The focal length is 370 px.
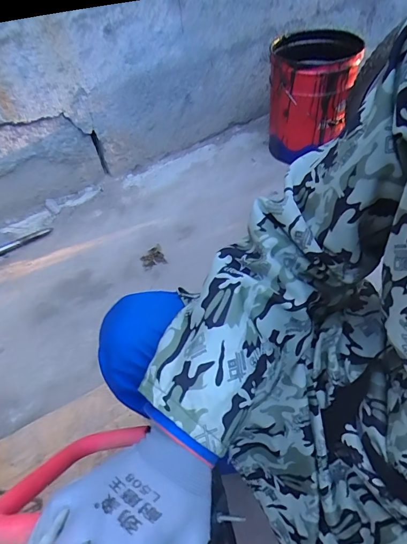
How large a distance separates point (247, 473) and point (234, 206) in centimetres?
89.5

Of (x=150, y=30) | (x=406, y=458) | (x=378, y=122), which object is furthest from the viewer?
(x=150, y=30)

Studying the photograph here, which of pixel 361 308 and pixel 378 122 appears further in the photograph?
pixel 361 308

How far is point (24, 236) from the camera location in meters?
1.21

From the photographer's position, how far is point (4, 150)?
1.12m

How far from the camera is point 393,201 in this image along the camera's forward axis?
0.968 feet

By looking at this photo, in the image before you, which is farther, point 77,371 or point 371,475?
point 77,371

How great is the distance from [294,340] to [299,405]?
0.08 metres

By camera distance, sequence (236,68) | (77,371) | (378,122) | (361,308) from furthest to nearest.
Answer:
(236,68) > (77,371) > (361,308) > (378,122)

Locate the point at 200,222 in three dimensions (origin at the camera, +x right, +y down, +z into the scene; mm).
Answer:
(-10, -160, 1207)

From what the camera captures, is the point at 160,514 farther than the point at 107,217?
No

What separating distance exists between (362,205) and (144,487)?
0.932 feet

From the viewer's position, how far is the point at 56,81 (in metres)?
1.09

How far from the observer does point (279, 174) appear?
52.57 inches

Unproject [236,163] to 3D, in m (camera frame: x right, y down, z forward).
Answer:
(0.131, -0.430, 1.485)

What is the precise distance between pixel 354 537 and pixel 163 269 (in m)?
0.80

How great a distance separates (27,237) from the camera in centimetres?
120.6

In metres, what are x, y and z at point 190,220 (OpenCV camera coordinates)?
(-0.041, -0.168, 1.221)

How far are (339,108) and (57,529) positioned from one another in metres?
1.29

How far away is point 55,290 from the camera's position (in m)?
1.08

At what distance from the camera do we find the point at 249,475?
49.4 cm

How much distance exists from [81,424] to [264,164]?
1069 mm

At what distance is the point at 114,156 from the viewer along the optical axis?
1.35 metres
